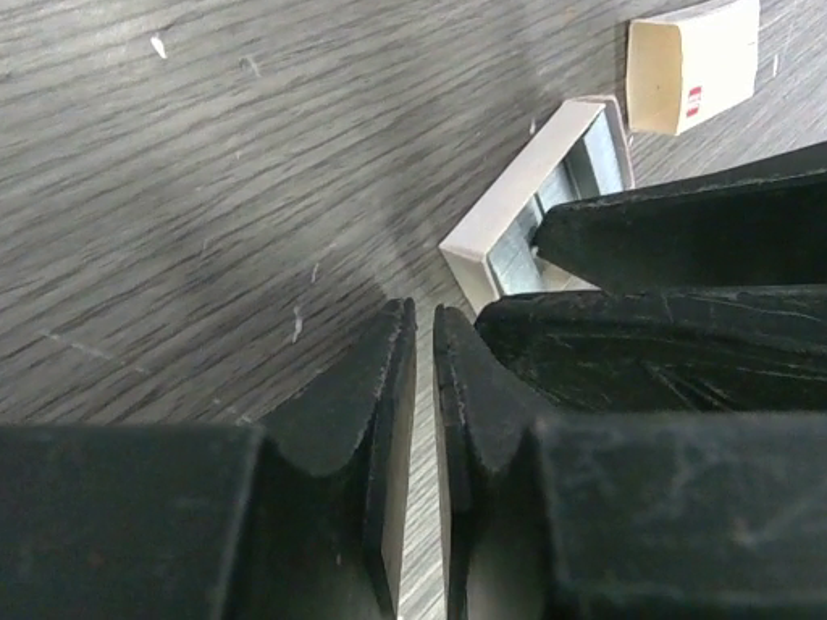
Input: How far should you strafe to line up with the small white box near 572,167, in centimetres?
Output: Right by 3.6 centimetres.
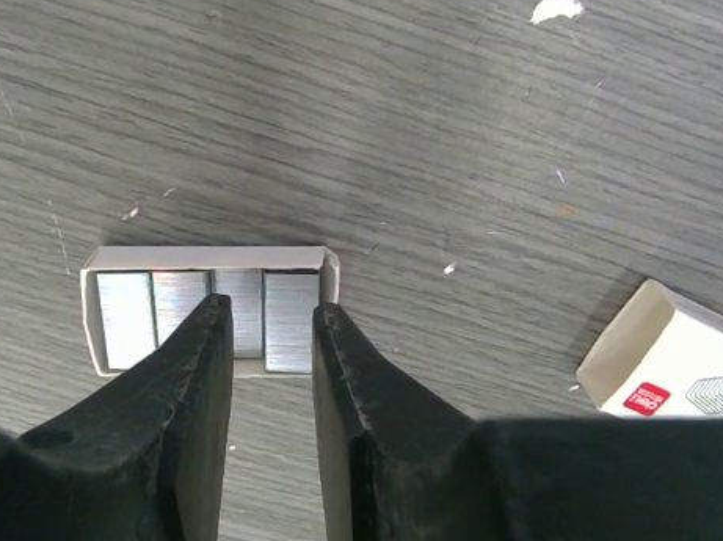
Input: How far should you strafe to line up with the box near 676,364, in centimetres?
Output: Right by 9.3 centimetres.
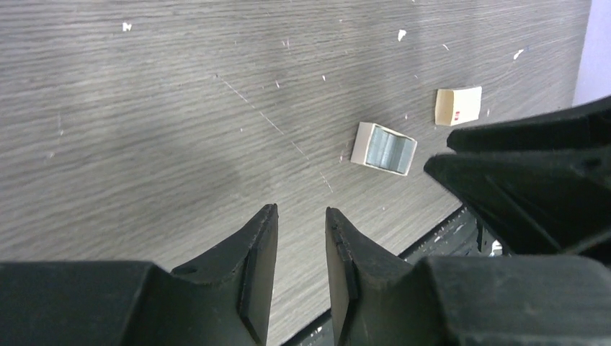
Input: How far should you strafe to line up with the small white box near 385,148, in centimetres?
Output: Right by 6.1 centimetres.
